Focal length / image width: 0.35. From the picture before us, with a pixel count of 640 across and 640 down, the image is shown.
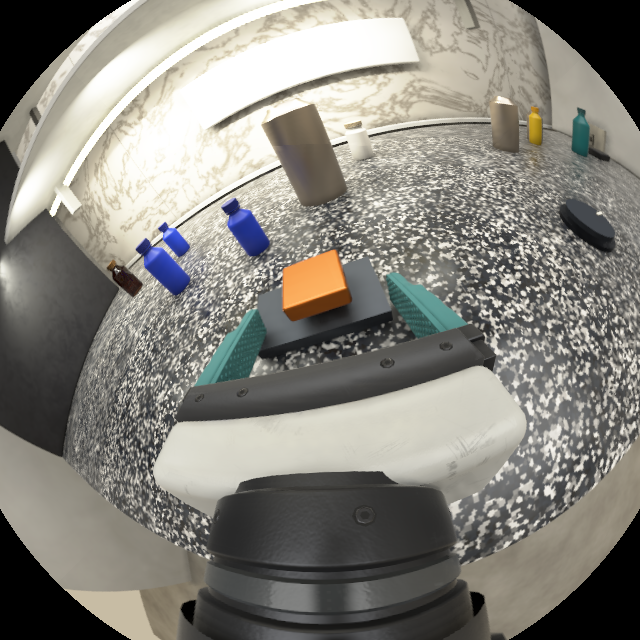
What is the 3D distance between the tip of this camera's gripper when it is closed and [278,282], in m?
0.09

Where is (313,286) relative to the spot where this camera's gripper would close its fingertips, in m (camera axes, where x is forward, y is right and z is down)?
(-0.019, -0.008, -0.012)

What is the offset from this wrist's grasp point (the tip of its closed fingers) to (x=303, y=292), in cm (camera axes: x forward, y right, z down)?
(-1.8, -1.5, -0.7)

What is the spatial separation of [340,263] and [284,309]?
5.7cm

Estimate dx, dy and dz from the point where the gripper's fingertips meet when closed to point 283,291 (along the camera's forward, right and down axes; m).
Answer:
(-0.009, -0.032, -0.009)

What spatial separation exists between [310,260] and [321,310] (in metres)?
0.05

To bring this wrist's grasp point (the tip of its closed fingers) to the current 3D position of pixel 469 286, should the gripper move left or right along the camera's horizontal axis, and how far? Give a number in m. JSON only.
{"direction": "right", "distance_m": 0.127}

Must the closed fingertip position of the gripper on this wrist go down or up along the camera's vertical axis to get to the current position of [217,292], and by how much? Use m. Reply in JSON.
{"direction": "up", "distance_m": 0.026}

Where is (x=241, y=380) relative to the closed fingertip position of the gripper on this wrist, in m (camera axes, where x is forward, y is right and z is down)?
(-0.105, -0.033, 0.036)

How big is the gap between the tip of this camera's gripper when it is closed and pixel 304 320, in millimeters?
21

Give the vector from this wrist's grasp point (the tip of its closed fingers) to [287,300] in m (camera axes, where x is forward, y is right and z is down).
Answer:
(-0.017, -0.028, -0.001)

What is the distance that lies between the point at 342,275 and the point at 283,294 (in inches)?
1.91

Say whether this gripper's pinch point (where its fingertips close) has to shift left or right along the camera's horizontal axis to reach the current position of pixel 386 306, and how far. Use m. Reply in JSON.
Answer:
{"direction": "right", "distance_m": 0.048}

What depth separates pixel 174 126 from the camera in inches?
20.14

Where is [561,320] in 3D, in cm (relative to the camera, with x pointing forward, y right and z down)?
(10.8, 20.2, 0.0)

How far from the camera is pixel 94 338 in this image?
550mm

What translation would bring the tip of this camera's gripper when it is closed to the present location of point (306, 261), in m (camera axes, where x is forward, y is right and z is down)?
(0.003, -0.015, -0.037)

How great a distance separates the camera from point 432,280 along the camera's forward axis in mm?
181

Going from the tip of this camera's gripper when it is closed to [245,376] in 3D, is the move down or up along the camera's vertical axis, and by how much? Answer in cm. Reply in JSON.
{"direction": "down", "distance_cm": 5.0}

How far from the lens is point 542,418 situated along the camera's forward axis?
0.09 m
